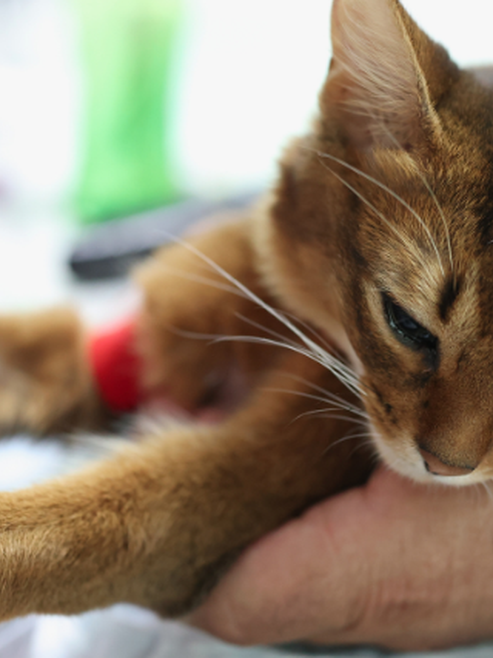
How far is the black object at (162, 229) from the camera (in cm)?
71.1
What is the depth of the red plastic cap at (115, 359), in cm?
52.5
